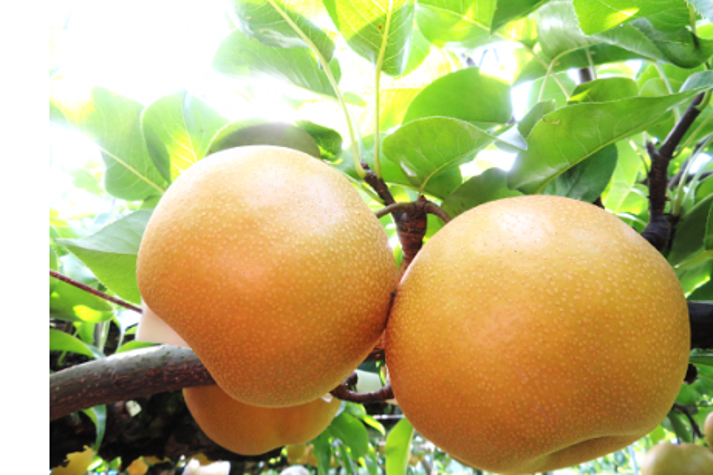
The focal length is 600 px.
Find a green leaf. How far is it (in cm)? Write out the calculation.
Position in the image: (583, 135)
Endpoints: (509, 175), (707, 87)
Apparent span = √((707 − 509)² + (175 − 87)²) = 217 px
True span ≈ 8.5 cm
Distance = focal length × true span ÷ apparent span = 600 × 8.5 ÷ 217 = 23.5 cm
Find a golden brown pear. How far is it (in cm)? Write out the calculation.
Position in the image: (268, 273)
Endpoints: (187, 170), (345, 375)
Apparent span = √((345 − 187)² + (375 − 170)²) = 259 px
True span ≈ 8.5 cm
Distance = focal length × true span ÷ apparent span = 600 × 8.5 ÷ 259 = 19.7 cm
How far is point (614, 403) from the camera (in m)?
0.18
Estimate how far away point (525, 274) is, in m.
0.19
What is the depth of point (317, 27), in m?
0.25
